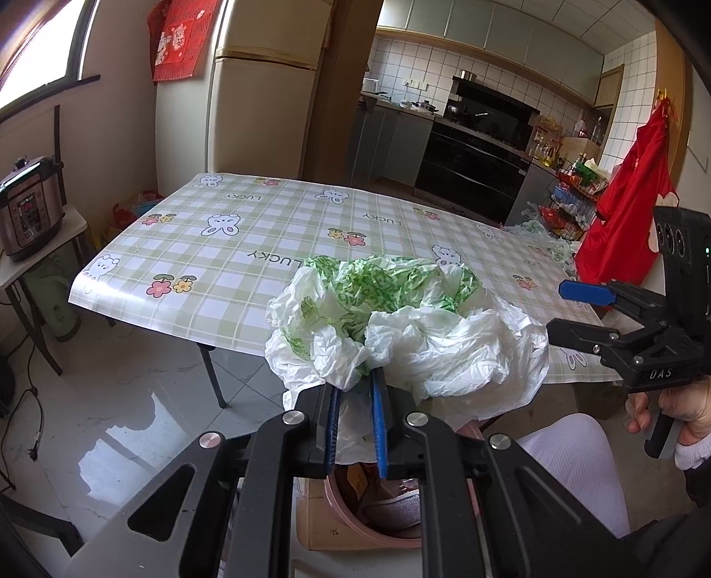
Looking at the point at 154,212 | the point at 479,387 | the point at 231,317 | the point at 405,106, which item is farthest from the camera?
the point at 405,106

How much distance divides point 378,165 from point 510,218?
124.2cm

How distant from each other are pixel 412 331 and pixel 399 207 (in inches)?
25.86

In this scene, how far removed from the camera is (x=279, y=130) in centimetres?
84.6

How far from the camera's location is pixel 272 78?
65.7cm

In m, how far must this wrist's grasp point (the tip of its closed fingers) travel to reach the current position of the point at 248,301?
0.263

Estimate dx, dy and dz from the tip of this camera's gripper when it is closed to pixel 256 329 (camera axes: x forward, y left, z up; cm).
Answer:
(19.0, 12.0, -0.7)

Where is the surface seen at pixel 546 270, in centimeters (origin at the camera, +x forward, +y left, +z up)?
(66.2, -56.9, 7.3)

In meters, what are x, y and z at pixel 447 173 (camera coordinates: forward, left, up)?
(2.127, -0.821, 1.065)

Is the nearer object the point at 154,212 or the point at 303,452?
the point at 303,452

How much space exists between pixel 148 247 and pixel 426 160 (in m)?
2.293

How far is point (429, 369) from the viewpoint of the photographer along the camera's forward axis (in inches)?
4.62

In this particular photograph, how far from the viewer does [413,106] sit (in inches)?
83.15

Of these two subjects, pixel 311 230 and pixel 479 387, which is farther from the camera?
pixel 311 230

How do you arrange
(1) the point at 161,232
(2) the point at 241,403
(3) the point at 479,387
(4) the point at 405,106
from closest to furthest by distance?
1. (3) the point at 479,387
2. (1) the point at 161,232
3. (2) the point at 241,403
4. (4) the point at 405,106

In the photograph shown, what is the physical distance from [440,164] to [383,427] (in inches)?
96.99

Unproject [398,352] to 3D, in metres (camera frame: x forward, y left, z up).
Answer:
(0.115, -0.019, -0.024)

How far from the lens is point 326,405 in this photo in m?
0.087

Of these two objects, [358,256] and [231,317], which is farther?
[358,256]

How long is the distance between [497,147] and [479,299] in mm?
2340

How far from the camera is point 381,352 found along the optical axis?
0.109 meters

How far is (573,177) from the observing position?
3.973ft

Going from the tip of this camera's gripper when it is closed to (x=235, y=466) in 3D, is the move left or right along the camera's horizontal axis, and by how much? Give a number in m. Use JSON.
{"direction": "left", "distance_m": 0.035}

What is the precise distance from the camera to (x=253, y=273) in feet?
1.299

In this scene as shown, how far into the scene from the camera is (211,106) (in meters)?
0.572

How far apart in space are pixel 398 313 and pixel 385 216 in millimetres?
568

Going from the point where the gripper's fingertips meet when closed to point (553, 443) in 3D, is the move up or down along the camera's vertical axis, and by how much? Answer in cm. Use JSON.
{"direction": "down", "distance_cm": 18.9}
